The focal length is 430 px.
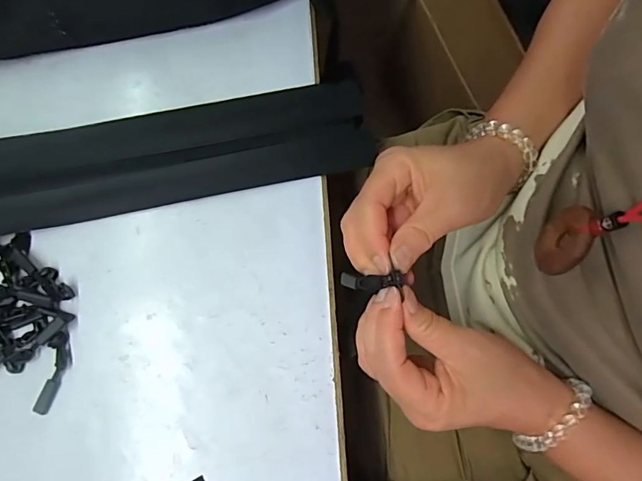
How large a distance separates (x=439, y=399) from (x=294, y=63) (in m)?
0.281

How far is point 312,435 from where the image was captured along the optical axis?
11.53 inches

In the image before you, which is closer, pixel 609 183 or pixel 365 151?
pixel 609 183

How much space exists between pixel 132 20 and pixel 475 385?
0.365 meters

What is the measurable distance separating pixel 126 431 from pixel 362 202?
22.5cm

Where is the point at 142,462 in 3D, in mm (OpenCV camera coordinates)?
(-123, 154, 277)

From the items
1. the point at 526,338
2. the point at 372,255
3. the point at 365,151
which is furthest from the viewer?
the point at 365,151

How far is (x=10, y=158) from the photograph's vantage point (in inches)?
12.46

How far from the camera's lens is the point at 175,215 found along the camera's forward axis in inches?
12.78

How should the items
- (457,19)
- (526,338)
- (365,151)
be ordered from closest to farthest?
(526,338) → (365,151) → (457,19)

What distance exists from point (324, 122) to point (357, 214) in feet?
0.348

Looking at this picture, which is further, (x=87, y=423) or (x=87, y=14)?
(x=87, y=14)

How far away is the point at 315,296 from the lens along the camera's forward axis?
1.051 ft

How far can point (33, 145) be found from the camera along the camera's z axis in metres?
0.324

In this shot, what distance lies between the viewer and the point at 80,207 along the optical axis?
0.316m

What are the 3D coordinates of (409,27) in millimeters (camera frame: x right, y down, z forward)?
(203, -501, 1104)

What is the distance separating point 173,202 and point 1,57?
0.183 meters

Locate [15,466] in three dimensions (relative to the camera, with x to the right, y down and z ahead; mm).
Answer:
(-210, 156, 267)

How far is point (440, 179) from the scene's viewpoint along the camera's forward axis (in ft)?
0.938

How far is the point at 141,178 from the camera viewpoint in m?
0.328

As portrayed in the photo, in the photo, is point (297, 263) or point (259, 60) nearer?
point (297, 263)

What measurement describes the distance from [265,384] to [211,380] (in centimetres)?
3.9

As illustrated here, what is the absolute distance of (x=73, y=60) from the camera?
0.352m
